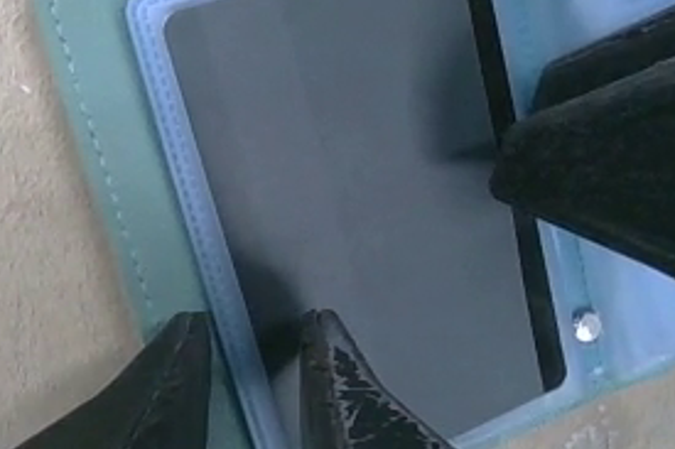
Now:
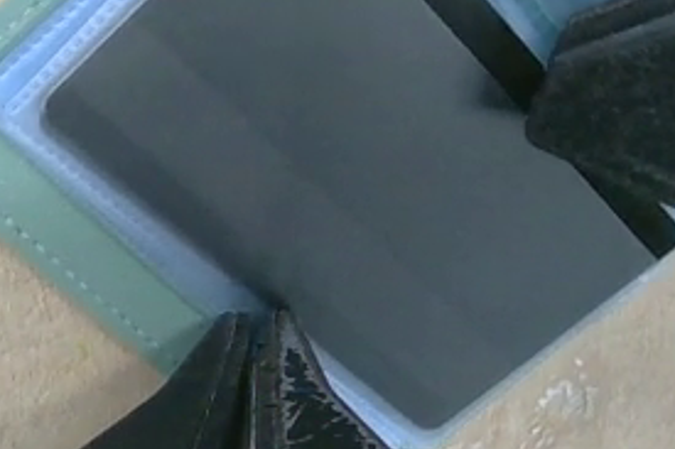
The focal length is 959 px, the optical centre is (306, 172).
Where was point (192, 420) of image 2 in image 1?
on the gripper
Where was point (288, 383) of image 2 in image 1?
on the gripper
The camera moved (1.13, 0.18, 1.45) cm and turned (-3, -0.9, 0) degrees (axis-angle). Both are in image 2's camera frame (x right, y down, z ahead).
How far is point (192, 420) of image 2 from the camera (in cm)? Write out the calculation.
Match in image 1: it moves with the camera, so can't triangulate
Depth by eye: about 9.6 cm
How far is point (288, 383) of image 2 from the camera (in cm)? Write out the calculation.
Match in image 1: it moves with the camera, so can't triangulate
Depth by eye: about 10.8 cm
